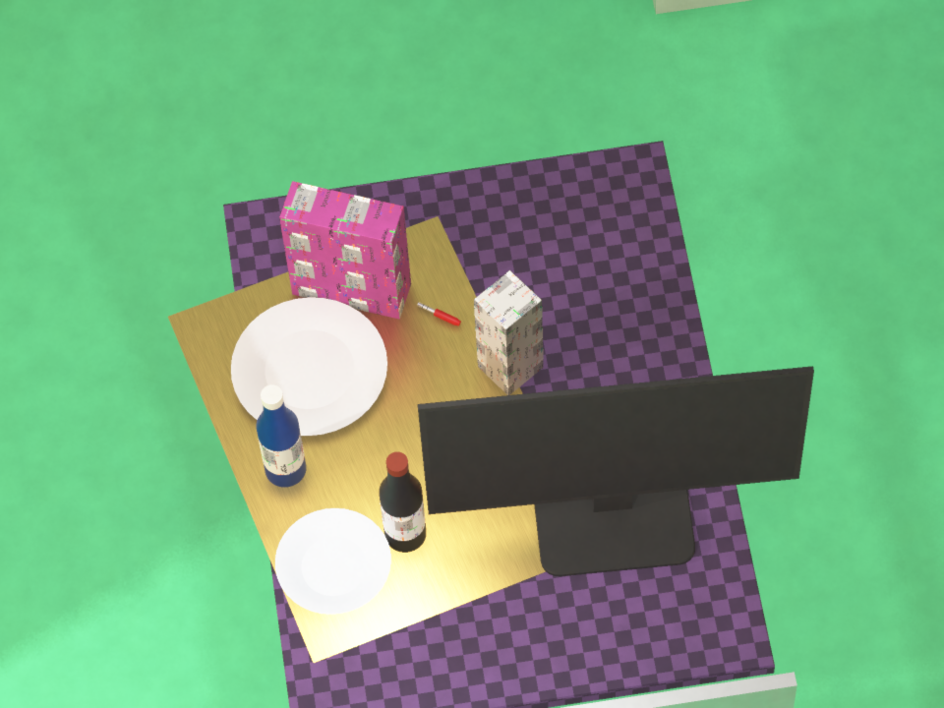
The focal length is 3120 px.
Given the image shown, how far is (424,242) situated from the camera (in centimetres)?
467.6

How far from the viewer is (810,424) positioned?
17.173 feet

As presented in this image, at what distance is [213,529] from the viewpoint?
5176mm

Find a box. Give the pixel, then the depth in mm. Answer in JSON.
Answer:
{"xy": [346, 249], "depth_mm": 4471}

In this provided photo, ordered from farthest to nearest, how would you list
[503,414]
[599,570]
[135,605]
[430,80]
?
[430,80] → [135,605] → [599,570] → [503,414]

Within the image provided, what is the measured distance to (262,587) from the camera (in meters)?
5.124

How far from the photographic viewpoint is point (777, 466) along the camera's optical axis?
4.346m

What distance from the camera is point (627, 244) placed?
4.665 m

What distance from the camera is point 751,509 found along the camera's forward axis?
203.27 inches

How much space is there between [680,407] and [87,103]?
1.796m

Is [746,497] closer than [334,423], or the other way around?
[334,423]

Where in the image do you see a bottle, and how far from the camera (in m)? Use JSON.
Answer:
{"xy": [280, 440], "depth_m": 4.364}

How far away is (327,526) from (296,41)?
4.718 ft

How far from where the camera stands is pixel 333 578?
4.415 metres

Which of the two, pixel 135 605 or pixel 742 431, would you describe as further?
pixel 135 605

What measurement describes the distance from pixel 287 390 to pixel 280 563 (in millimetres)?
284

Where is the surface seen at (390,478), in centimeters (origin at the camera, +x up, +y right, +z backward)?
(-17.0, -11.1, -426.7)

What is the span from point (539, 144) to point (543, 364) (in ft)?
3.372

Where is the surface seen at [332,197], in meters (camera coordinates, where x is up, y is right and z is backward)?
(0.224, -0.198, -4.454)
